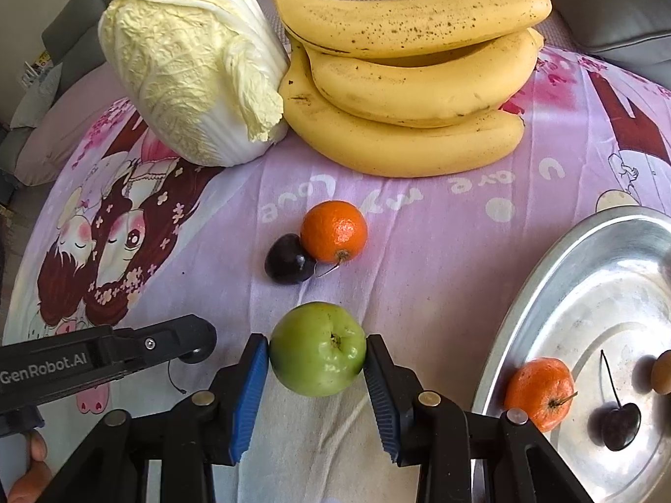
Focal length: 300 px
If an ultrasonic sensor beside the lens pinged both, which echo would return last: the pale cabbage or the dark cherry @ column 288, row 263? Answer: The dark cherry
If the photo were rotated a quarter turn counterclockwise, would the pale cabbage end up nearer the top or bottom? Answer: Bottom
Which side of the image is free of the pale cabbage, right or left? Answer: Right
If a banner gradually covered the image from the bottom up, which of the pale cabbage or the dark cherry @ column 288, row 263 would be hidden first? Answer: The dark cherry
